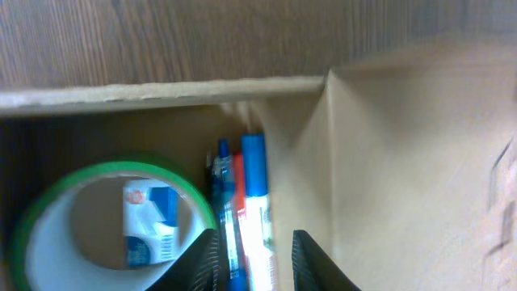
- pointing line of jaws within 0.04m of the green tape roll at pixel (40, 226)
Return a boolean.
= False
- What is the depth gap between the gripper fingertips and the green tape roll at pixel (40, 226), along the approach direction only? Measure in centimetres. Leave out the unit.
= 2.1
